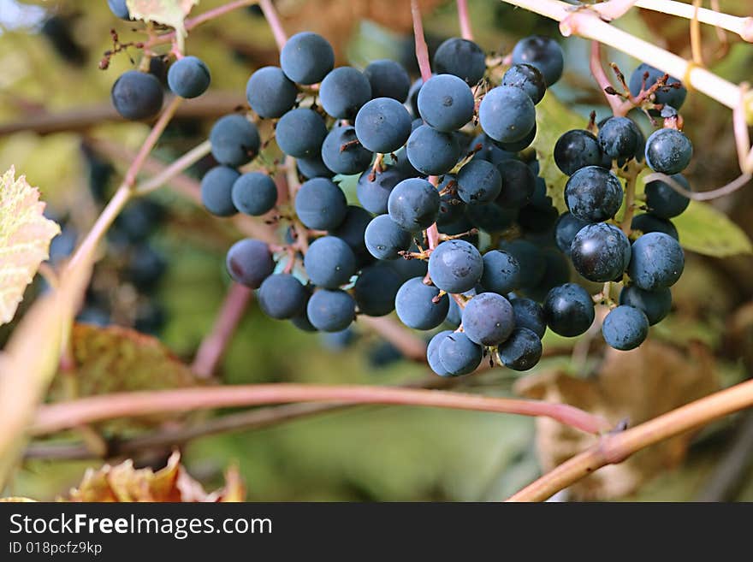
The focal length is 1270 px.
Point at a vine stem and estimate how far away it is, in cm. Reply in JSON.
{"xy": [287, 395], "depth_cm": 30.6}
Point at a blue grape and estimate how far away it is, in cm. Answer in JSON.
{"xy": [455, 266], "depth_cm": 29.6}
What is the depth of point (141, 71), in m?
0.351
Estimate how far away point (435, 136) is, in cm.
30.0
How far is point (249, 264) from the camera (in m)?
0.347
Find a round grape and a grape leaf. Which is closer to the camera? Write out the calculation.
Round grape: pixel (420, 304), depth ≈ 30.9 cm
Grape leaf: pixel (151, 484), depth ≈ 36.6 cm
Comparison: 30.9 < 36.6
Closer: round grape
